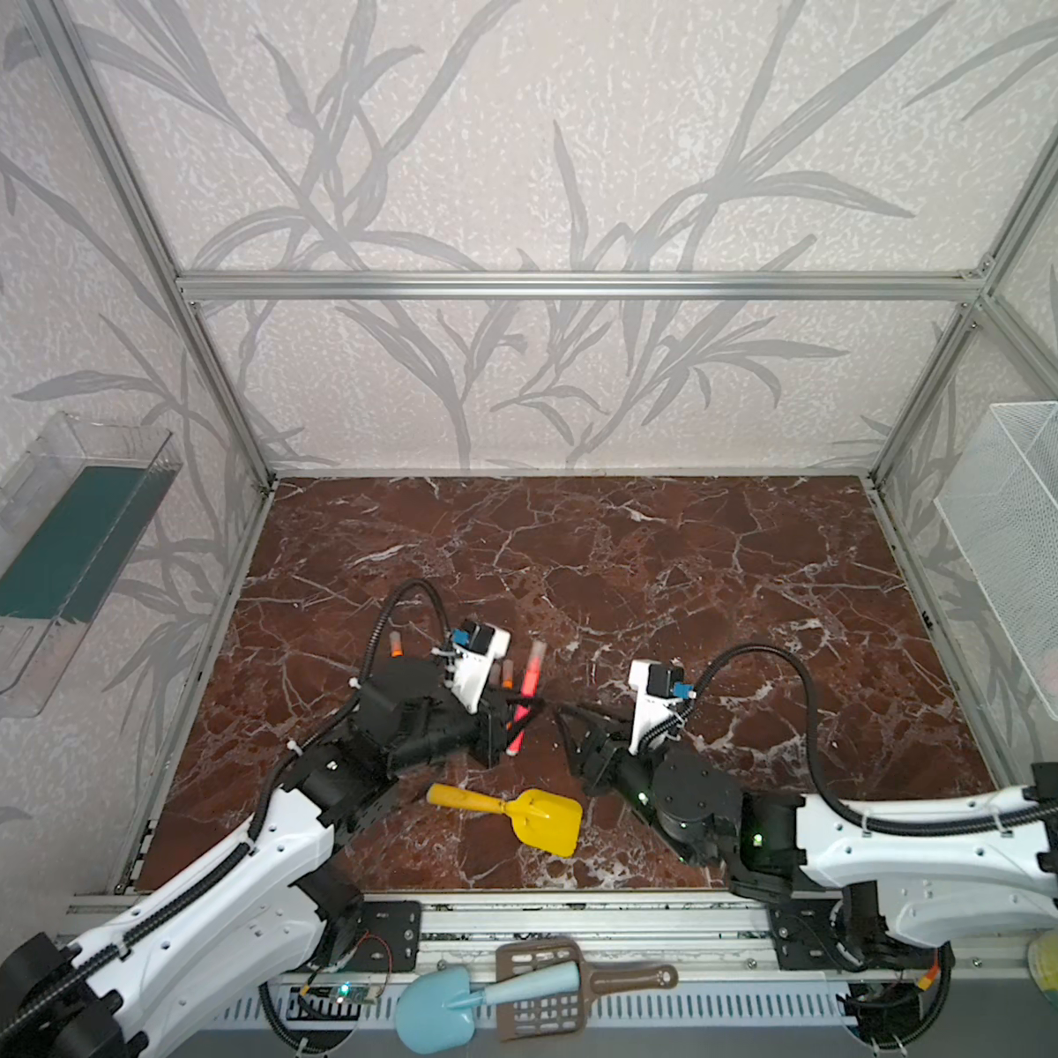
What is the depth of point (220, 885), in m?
0.481
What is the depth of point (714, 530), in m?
1.158
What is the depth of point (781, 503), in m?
1.197
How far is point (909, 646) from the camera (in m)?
1.014
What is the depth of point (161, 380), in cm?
96.5
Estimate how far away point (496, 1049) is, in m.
0.689
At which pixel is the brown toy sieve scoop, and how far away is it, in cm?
(567, 1013), 71.1 cm
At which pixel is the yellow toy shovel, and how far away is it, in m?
(545, 820), 0.824 m
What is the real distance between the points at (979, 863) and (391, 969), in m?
0.604
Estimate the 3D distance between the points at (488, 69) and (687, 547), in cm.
75.2
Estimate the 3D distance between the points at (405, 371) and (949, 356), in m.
0.894
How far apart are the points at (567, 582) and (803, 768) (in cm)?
44.1
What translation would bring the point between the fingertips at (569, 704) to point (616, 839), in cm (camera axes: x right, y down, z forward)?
6.4, 19.7, 9.6
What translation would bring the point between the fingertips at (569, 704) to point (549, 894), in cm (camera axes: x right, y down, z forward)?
-2.1, 24.6, 5.9
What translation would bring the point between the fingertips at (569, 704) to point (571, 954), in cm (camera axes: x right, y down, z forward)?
0.3, 27.8, -0.4
